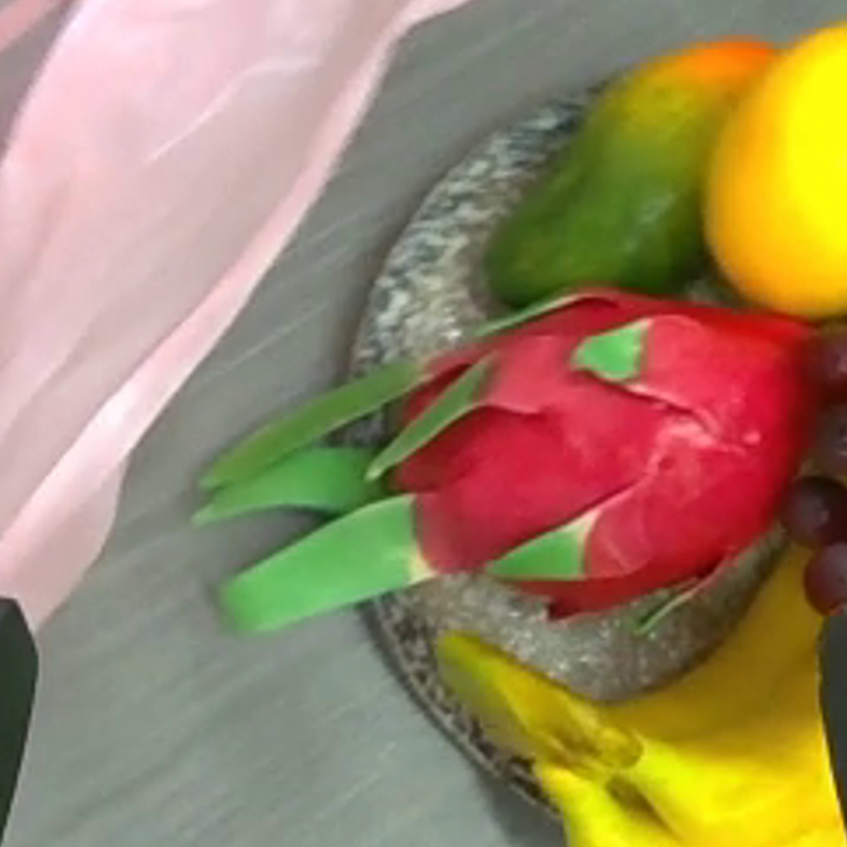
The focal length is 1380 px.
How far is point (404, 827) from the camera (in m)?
0.442
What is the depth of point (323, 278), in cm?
46.0
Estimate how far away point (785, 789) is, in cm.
37.8
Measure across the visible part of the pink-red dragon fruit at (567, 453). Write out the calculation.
Real size ~ 17.8 cm
Opposite edges: (209, 473), (807, 440)
Size in pixels = sqrt((807 - 209)**2 + (473 - 440)**2) = 599 px
